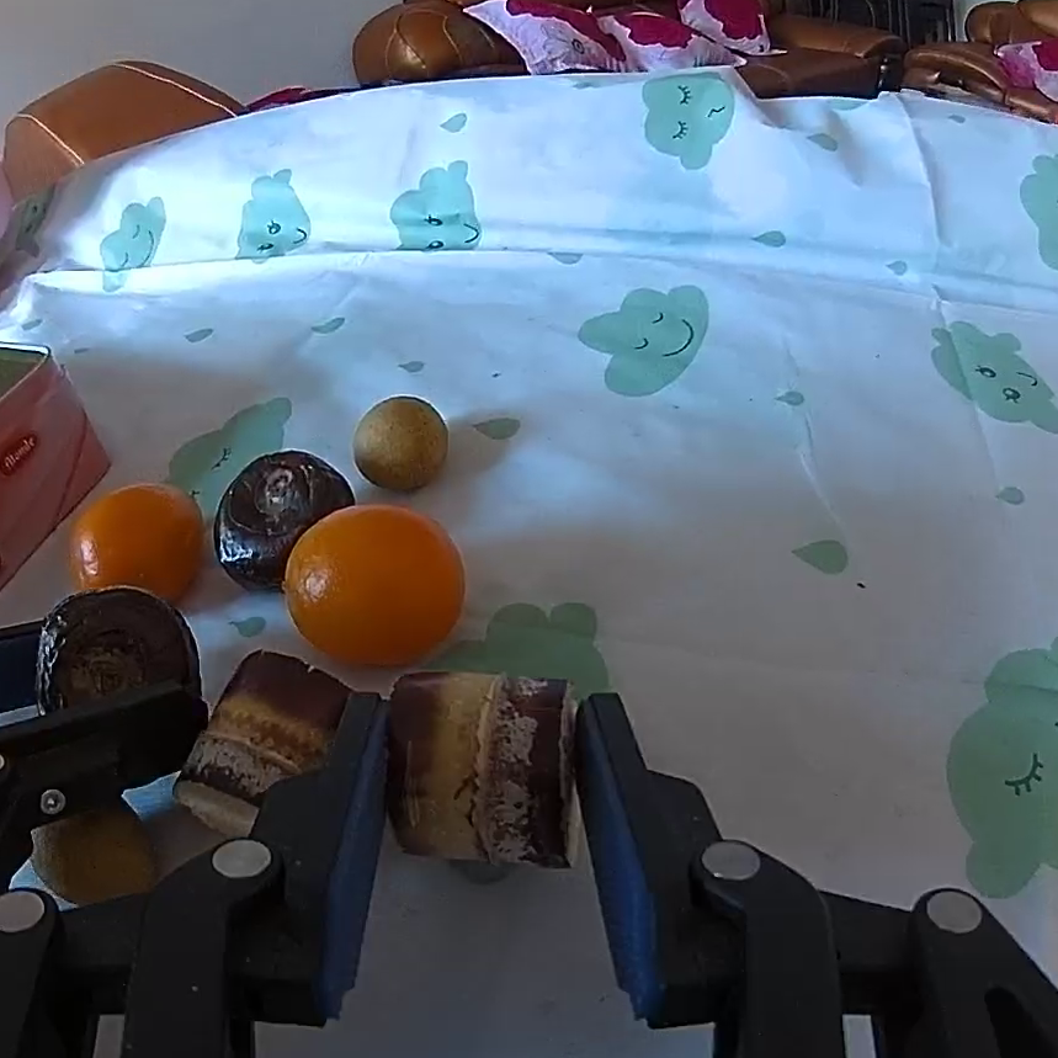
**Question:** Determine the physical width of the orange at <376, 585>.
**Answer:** 4 cm.

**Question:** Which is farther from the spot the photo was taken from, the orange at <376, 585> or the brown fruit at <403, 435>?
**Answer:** The brown fruit.

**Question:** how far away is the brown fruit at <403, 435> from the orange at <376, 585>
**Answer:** 6 cm.

